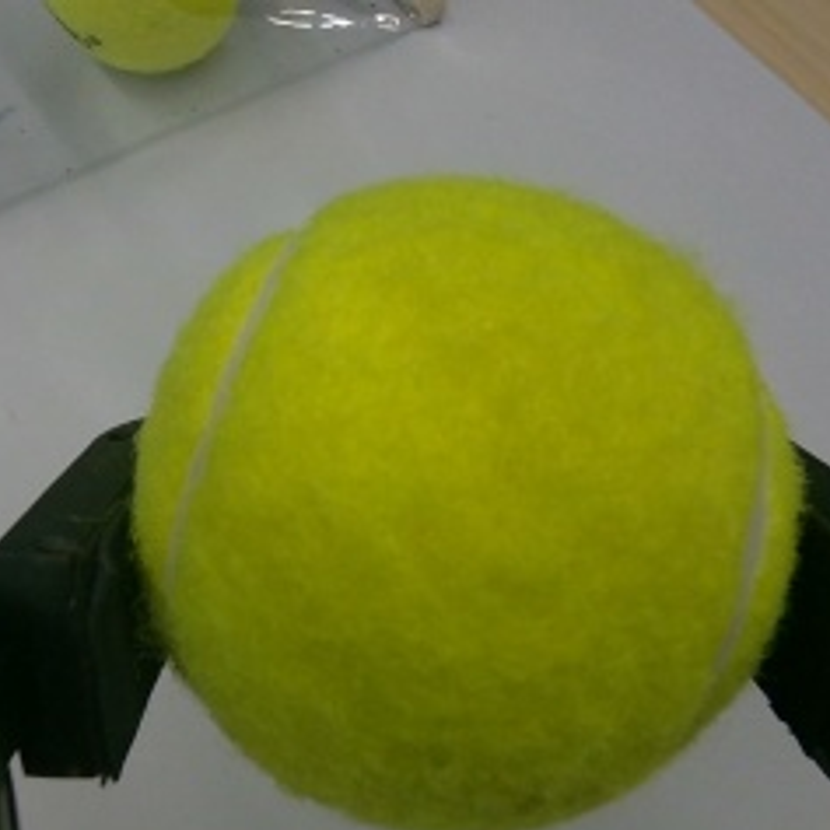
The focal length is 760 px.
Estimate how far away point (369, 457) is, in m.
0.060
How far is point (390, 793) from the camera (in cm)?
6.3
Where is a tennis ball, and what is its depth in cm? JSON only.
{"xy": [467, 481], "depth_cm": 5.9}
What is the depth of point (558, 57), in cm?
28.7
